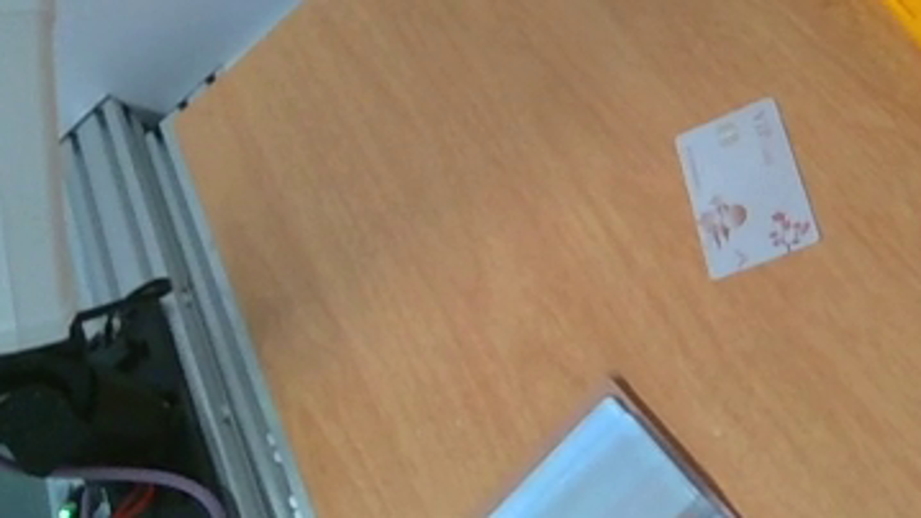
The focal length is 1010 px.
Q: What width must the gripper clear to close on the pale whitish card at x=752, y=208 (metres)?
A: 0.051 metres
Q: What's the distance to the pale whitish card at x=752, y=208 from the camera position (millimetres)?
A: 480 millimetres
